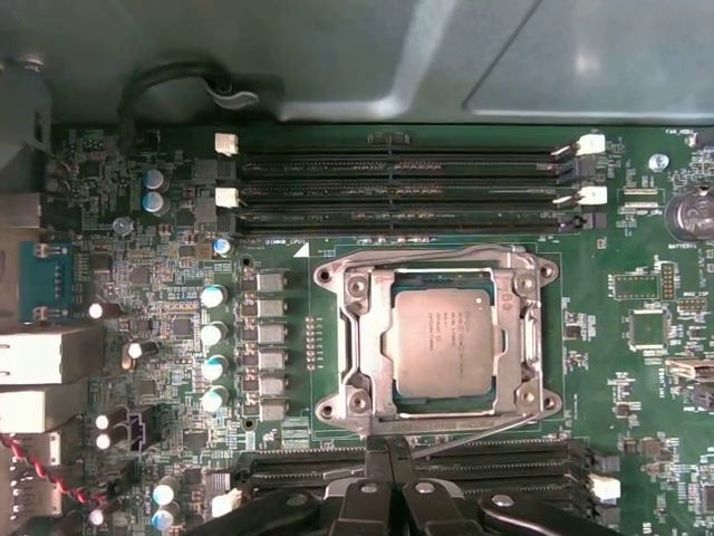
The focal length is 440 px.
The range from the camera to the cpu cover located at (364, 335) is 177 mm.
Comparing the point at (513, 484) and the point at (8, 218), the smaller distance from the camera belongs to the point at (8, 218).
The photo places the point at (356, 407) at a depth of 176 mm.
In this image, the depth of the point at (495, 323) is roughly 179 mm.
Seen from the camera, the point at (688, 284) lies at a depth of 192 mm.
Seen from the camera, the point at (444, 190) lies at a depth of 184 mm.
The point at (686, 511) has a depth from the camera of 189 mm.
